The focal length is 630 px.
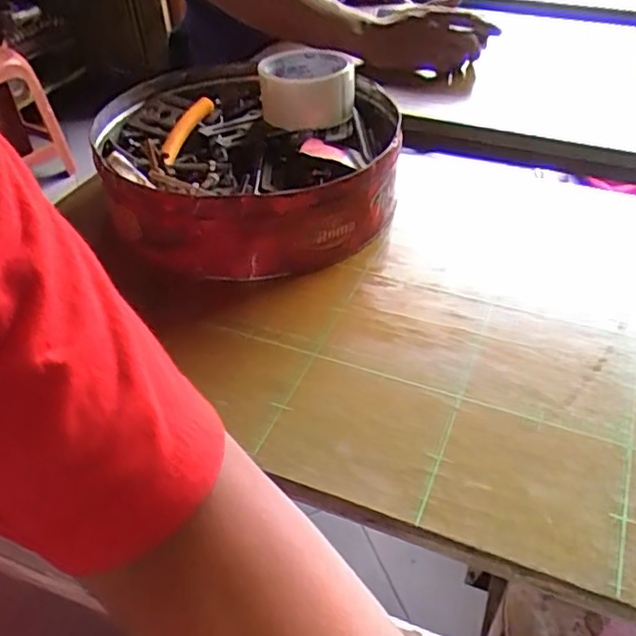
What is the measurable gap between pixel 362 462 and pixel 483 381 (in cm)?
10.2

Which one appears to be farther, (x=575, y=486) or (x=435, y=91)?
(x=435, y=91)

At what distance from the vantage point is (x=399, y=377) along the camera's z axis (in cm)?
42.1

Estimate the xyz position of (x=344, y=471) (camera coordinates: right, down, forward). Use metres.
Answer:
(0.015, 0.089, 0.367)

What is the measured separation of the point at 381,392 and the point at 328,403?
3.6 cm

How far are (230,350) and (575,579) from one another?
0.250 m

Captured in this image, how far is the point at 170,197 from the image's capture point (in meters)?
0.466

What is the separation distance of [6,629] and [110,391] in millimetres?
170

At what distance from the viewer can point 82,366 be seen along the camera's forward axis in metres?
0.214

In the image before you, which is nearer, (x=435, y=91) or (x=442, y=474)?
(x=442, y=474)

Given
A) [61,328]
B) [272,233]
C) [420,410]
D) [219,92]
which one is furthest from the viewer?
[219,92]

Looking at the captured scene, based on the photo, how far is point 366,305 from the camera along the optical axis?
47.4 cm

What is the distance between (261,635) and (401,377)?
23.2 cm

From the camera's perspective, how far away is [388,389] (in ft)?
1.364

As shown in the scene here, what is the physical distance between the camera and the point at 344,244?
19.73 inches

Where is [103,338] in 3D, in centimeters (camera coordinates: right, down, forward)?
(-7.5, 0.7, 22.4)

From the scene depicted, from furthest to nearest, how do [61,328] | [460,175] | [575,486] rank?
[460,175], [575,486], [61,328]

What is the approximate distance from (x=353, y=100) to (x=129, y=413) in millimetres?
448

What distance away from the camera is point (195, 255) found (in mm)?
490

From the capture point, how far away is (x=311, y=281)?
0.501 metres

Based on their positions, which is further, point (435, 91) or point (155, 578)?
point (435, 91)

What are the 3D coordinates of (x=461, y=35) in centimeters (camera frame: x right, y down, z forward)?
(17.8, -35.1, 79.1)

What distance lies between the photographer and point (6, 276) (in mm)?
201
